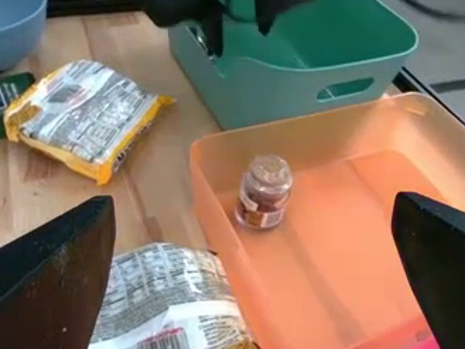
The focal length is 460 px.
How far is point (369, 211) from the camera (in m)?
0.420
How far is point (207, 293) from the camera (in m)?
0.290
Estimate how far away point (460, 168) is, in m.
0.447
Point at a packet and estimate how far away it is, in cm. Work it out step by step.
Position in the image: (81, 115)
Edges: (30, 89), (134, 141)
Size in the image = sqrt((134 - 30)**2 + (141 - 89)**2) = 116 px
Physical size ~ 10.6 cm
Depth = focal length * physical size / size in the image = 460 * 10.6 / 116 = 42.0 cm
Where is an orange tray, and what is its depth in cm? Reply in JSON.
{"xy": [327, 300], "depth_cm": 34.9}
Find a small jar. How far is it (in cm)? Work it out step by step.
Position in the image: (267, 181)
Edges: (240, 186), (287, 197)
Size in the image = sqrt((287 - 240)**2 + (197 - 186)**2) = 48 px
Physical size ~ 3.8 cm
Depth = focal length * physical size / size in the image = 460 * 3.8 / 48 = 36.4 cm
